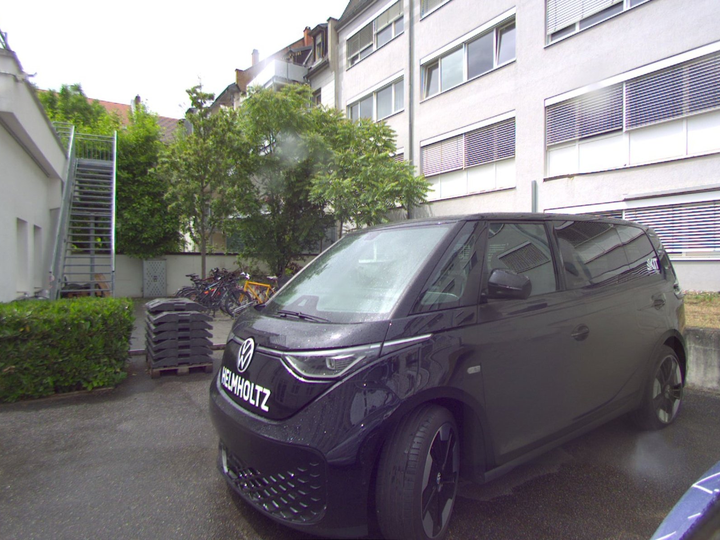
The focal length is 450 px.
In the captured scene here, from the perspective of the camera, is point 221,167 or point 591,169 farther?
point 221,167

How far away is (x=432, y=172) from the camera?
55.1ft

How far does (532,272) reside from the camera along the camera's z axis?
363 cm

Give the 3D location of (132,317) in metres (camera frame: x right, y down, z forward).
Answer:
(-3.28, 0.66, 6.35)

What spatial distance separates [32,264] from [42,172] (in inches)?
92.9

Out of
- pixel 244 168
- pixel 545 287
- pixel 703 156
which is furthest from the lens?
pixel 244 168

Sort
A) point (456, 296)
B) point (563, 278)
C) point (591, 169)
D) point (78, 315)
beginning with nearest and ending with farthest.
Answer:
1. point (456, 296)
2. point (563, 278)
3. point (78, 315)
4. point (591, 169)

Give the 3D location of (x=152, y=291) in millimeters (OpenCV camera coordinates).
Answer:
(-7981, 800, 16960)

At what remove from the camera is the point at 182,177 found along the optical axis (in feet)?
43.5

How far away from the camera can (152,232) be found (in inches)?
659

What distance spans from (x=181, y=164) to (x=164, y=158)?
36.8 inches

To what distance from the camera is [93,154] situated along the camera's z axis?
16.8 metres

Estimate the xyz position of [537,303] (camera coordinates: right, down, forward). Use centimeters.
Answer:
(115, 20, 291)

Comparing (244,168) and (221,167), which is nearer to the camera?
(244,168)

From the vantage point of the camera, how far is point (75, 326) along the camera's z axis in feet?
16.8

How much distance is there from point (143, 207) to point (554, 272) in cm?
1625

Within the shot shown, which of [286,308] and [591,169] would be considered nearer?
[286,308]

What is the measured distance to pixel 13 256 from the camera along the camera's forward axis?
7.68m

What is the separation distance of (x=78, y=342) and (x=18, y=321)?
2.08ft

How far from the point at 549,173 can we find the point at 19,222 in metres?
13.2

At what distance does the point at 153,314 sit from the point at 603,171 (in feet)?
36.2

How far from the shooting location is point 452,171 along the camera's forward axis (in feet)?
52.9

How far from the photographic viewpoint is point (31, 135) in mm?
7807
